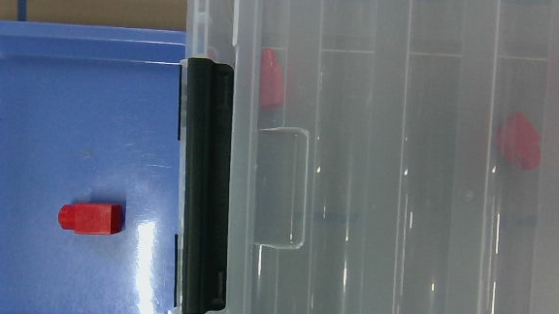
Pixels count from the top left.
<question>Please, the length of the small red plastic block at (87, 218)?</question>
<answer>around 6 cm</answer>
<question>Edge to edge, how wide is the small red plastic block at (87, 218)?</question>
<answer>around 3 cm</answer>
